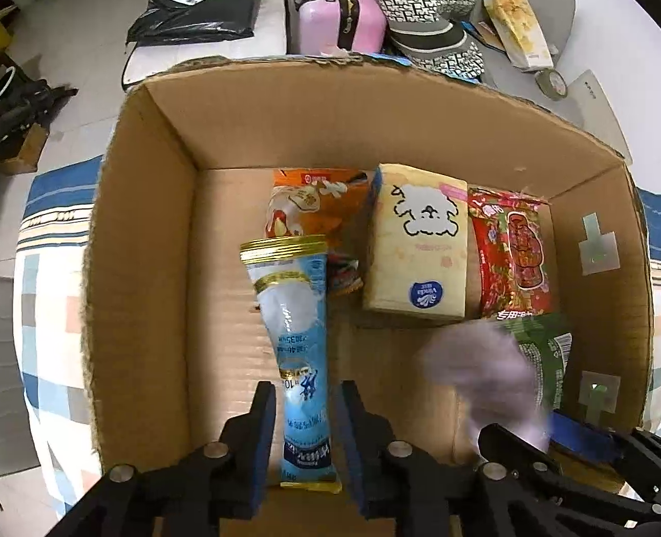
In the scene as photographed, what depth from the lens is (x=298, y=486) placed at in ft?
0.57

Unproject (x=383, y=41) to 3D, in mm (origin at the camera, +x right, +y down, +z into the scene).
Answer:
(163, -653, 717)

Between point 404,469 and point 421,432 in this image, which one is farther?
point 421,432

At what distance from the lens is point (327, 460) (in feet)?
0.56

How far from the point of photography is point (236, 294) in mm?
208

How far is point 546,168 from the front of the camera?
0.20 m

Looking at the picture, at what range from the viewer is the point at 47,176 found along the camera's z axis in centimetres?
21.8

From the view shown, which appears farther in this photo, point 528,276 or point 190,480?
point 528,276

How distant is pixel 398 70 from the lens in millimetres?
131

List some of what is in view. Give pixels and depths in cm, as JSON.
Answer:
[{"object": "glossy blue pouch", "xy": [295, 348], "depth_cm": 15.5}, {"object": "cardboard box", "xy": [147, 245], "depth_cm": 14.9}]

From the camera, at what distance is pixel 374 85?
0.14 m

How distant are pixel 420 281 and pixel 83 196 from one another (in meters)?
0.28

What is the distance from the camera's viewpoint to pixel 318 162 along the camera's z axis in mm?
222

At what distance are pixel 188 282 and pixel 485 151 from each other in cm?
23.0

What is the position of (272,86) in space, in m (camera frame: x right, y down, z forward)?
(-0.027, -0.094, 0.140)

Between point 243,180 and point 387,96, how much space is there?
0.12 meters

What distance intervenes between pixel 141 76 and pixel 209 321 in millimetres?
751

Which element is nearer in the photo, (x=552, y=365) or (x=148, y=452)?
(x=148, y=452)
